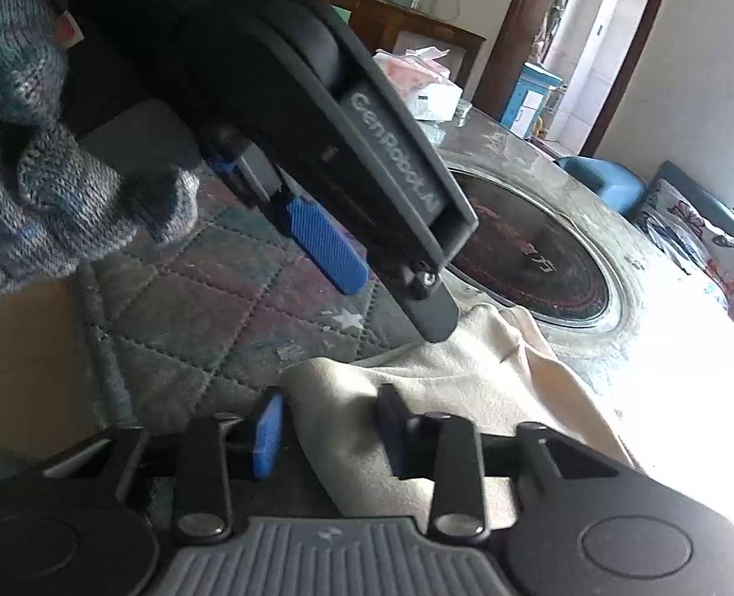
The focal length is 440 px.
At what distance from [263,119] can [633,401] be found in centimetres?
29.4

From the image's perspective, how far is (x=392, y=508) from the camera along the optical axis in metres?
0.14

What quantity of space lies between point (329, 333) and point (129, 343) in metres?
0.10

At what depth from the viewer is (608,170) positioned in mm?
1475

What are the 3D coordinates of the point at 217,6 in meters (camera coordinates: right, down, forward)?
(-0.033, -0.068, 0.080)

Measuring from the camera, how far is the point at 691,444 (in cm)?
24.9

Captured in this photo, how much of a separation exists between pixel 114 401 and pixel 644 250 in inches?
24.50

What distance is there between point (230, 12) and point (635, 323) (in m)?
0.40

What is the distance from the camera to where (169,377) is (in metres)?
0.17

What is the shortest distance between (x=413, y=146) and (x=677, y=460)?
0.28 metres

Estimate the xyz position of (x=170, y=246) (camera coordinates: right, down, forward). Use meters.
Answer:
(-0.111, -0.029, 0.230)

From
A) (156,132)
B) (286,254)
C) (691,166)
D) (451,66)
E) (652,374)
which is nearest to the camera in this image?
(156,132)

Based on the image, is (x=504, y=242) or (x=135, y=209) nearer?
(x=135, y=209)

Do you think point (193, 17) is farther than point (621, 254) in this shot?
No

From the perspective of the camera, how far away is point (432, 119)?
57.9 cm

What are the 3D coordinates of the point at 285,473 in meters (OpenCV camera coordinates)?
(-0.030, 0.067, 0.156)

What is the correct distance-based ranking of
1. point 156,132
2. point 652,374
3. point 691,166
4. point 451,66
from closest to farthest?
point 156,132 → point 652,374 → point 691,166 → point 451,66

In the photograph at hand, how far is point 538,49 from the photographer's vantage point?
3281mm

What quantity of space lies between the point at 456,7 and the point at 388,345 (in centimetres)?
289.9

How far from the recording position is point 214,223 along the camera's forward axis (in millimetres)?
258

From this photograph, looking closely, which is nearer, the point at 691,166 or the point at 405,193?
the point at 405,193

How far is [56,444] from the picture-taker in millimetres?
132

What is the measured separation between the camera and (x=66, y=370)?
0.15 m
